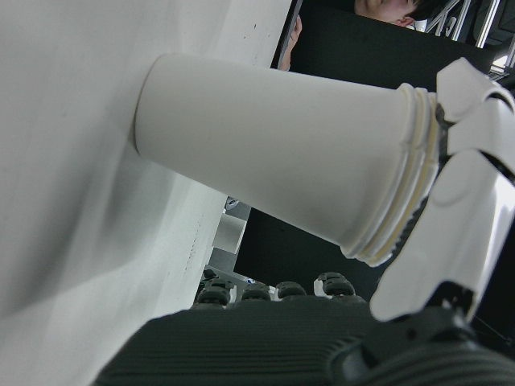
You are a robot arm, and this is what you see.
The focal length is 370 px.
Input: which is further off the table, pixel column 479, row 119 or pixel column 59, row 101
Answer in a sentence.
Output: It's pixel column 479, row 119.
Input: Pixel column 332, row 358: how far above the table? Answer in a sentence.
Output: It's 9.4 centimetres up.
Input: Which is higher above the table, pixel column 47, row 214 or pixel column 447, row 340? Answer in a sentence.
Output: Pixel column 447, row 340 is higher.
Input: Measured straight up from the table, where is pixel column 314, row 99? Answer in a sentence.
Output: Its height is 7.2 centimetres.
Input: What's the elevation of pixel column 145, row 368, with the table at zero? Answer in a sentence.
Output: Its height is 5.5 centimetres.
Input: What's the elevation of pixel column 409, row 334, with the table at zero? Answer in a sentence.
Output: Its height is 10.6 centimetres.
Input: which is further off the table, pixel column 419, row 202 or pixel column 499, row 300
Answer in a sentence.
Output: Pixel column 499, row 300 is higher.
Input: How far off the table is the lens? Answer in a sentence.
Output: The camera is at 7.2 centimetres.
